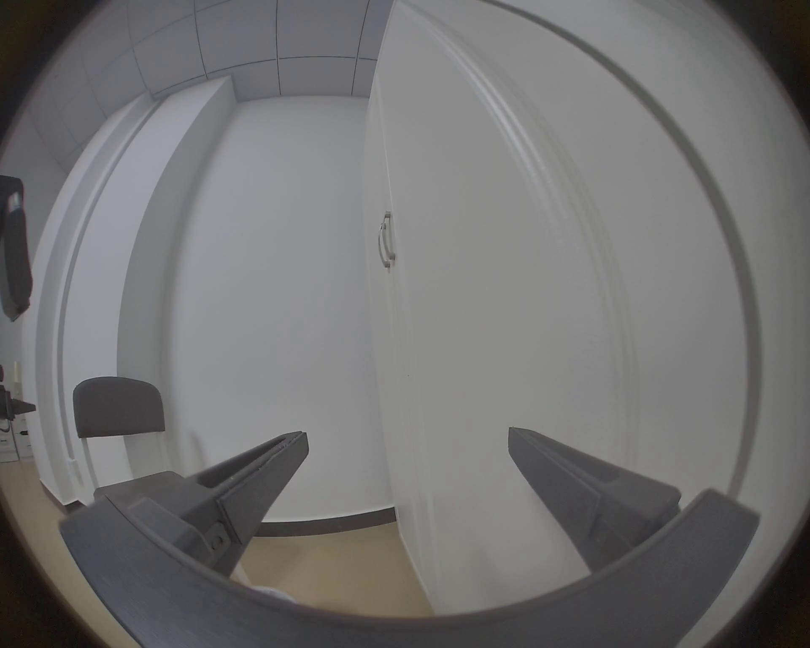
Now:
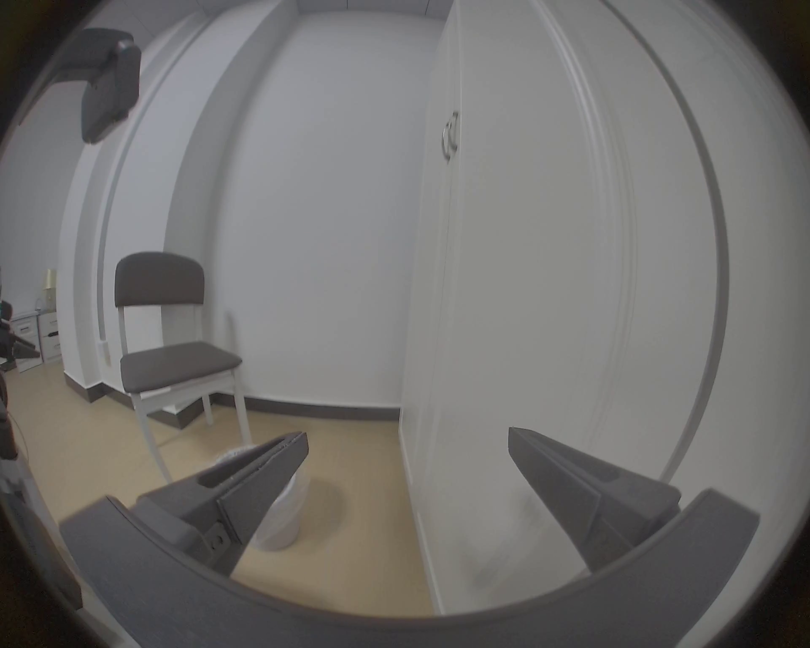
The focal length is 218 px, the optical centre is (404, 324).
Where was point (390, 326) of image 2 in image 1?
[364, 427]
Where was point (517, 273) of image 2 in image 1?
[487, 448]
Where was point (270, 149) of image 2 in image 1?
[215, 255]
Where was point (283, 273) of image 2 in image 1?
[242, 388]
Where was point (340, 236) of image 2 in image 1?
[295, 342]
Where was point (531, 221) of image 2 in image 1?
[495, 394]
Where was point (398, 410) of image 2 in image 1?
[392, 510]
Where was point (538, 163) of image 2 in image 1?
[494, 319]
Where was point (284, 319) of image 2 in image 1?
[251, 438]
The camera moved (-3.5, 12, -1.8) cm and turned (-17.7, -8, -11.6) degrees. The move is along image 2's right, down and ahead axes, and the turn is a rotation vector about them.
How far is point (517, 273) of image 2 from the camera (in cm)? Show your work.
Same point in image 1: (487, 448)
Lens distortion: too large to triangulate
Depth ≈ 20.4 cm
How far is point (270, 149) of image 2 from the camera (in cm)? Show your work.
Same point in image 1: (215, 255)
Lens distortion: too large to triangulate
Depth ≈ 81.2 cm
